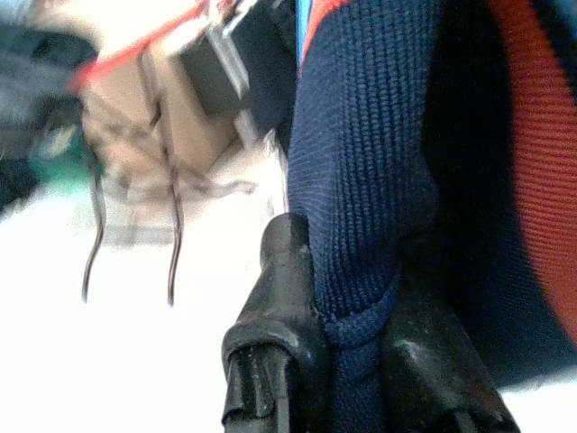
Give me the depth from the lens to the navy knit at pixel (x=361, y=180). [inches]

2.2 inches

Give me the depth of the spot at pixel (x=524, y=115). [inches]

2.4 inches

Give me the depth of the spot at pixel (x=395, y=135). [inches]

2.1 inches

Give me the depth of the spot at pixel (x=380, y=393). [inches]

2.3 inches

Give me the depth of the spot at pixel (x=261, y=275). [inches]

2.6 inches

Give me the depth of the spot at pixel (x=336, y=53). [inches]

2.2 inches

